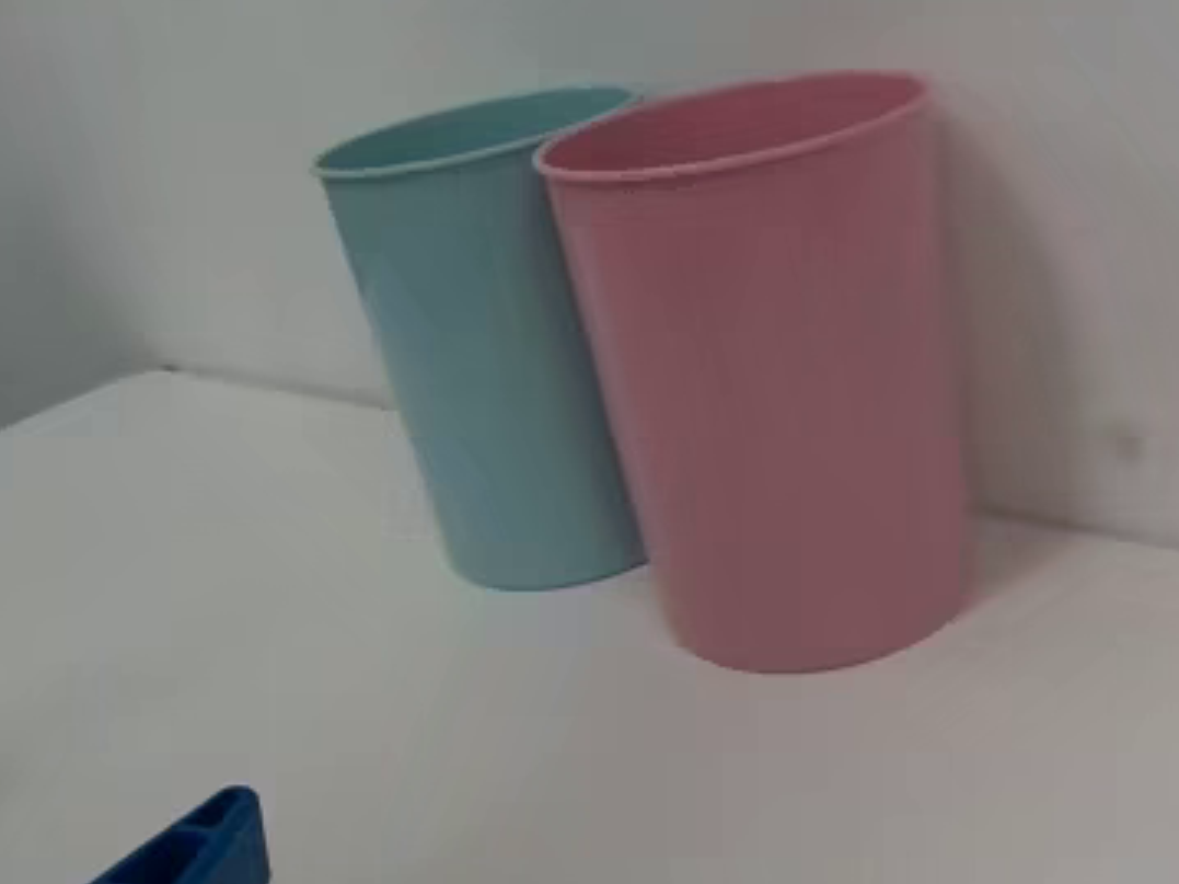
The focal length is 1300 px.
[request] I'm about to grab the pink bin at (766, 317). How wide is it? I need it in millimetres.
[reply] Roughly 143 millimetres.
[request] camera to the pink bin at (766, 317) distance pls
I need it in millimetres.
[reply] It's roughly 481 millimetres from the lens.
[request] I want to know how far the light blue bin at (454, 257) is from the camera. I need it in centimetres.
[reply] I'd say 57.5 centimetres.
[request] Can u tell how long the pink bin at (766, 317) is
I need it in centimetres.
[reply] Roughly 26.9 centimetres.
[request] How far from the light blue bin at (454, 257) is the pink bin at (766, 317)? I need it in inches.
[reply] 6.7 inches or so.
